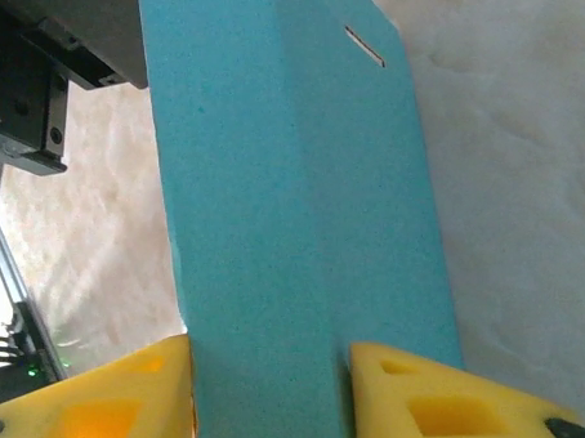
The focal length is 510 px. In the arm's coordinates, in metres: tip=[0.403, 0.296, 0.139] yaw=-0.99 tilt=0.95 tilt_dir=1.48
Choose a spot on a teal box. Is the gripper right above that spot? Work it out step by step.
Teal box: at (303, 228)
Where the gripper would land: (274, 366)
Offset right in the image ≈ 0.011 m
Offset up in the image ≈ 0.025 m
Image right, in the arm's axes = (cos(yaw), sin(yaw)) = (cos(-0.99), sin(-0.99)) = (0.549, -0.836)
Image up, in the arm's axes = (-sin(yaw), cos(yaw)) = (0.836, 0.549)
Move = offset right × image right + offset up × image up = 0.011 × (0.549, -0.836) + 0.025 × (0.836, 0.549) = (0.027, 0.005) m
Goal = tip + move = (0.403, 0.296) + (0.027, 0.005) = (0.430, 0.301) m
Length of the move = √(0.027² + 0.005²) = 0.027 m
Lined up (within 0.02 m)? 0.027 ≥ 0.02, so no
